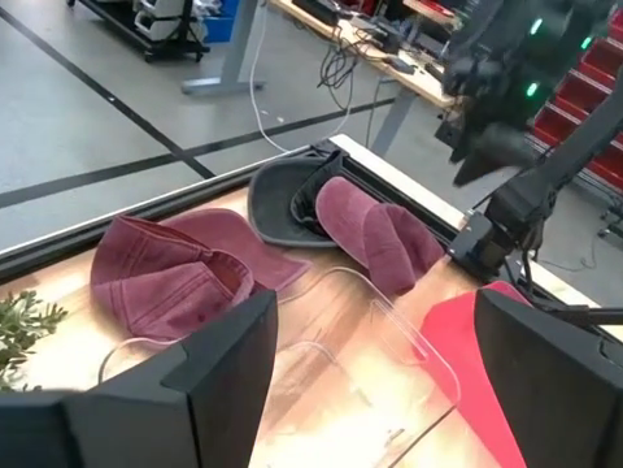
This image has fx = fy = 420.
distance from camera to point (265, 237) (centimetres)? Point (265, 237) appears at a camera distance of 58.1 centimetres.
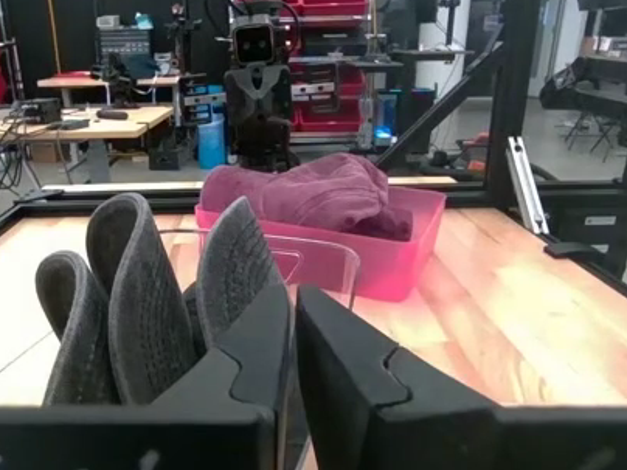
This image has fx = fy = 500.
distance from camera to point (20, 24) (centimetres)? Point (20, 24) appears at a camera distance of 448.2 centimetres.
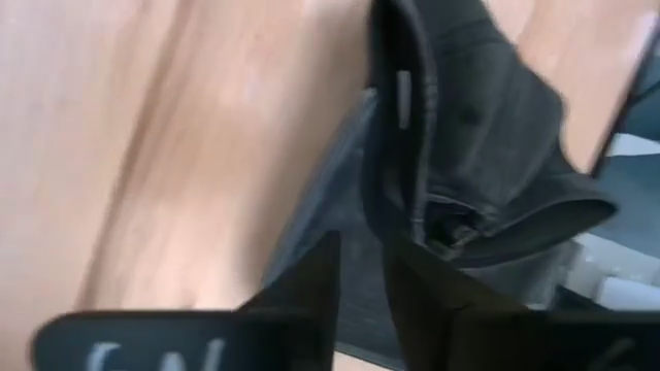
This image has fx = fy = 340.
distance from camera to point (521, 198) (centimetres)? Point (521, 198) appears at a camera distance of 20.3 centimetres.
